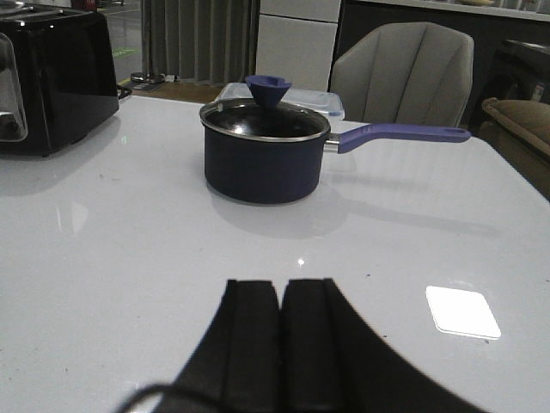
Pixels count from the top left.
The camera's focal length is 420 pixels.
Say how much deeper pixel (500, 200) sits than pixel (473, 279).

~0.18 m.

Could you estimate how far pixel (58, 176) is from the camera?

~0.55 m.

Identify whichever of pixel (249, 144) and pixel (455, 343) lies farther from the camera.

Pixel (249, 144).

